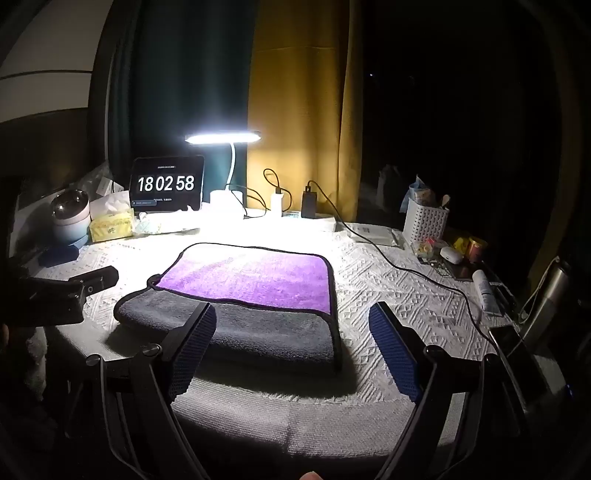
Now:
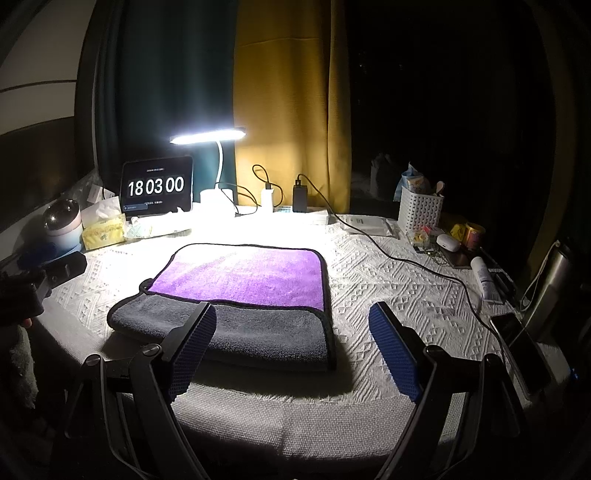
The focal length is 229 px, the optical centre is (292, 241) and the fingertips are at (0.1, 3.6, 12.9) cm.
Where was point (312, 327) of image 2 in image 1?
[320, 330]
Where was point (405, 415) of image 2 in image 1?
[406, 417]
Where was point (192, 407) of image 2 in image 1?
[200, 403]
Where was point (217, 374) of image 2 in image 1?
[225, 372]
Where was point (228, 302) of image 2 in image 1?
[237, 302]
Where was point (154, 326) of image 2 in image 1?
[162, 321]
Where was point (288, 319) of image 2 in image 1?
[296, 321]
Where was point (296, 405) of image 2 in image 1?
[302, 405]
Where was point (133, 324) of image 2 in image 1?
[141, 317]
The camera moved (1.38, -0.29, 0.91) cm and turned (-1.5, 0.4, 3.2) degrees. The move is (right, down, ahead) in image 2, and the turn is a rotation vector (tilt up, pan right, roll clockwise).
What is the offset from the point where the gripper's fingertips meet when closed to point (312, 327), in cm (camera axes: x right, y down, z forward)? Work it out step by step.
Same point in image 1: (320, 330)
Lens distortion: small
With the camera's turn undone = (320, 330) rotated by (1.5, -0.4, -3.2) degrees = (323, 321)
Disparity in x = 323 − 312 = 11 px
Pixels from centre = 323 − 292 = 31 px
Depth = (focal length × move right − pixels from centre × move ahead) / disparity = (229 × 1.38 − 31 × 0.91) / 11 = (316.02 − 28.21) / 11 = 287.81 / 11 = 26.2 cm
Right of the camera ≈ 2.5 cm
Down from the camera ≈ 10.4 cm
Offset = (right, down, depth) − fingertips = (2.5, 10.4, 26.2) − (0.1, 3.6, 12.9) = (2.4, 6.8, 13.3) cm
Between the fingers? no
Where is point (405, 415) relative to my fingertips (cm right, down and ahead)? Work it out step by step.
Same point in image 1: (406, 417)
Lens distortion: noticeable, but triangulation still works here
With the camera's turn undone = (406, 417) rotated by (1.5, -0.4, -3.2) degrees = (411, 401)
Disparity in y = 401 − 415 = -14 px
Pixels from centre = 401 − 241 = 160 px
Depth = (focal length × move down − pixels from centre × move ahead) / disparity = (229 × (-0.29) − 160 × 0.91) / (-14) = (-66.41 − 145.6) / (-14) = -212.01 / (-14) = 15.1 cm
Right of the camera ≈ 10.9 cm
Down from the camera ≈ 16.8 cm
Offset = (right, down, depth) − fingertips = (10.9, 16.8, 15.1) − (0.1, 3.6, 12.9) = (10.8, 13.2, 2.2) cm
Between the fingers? no
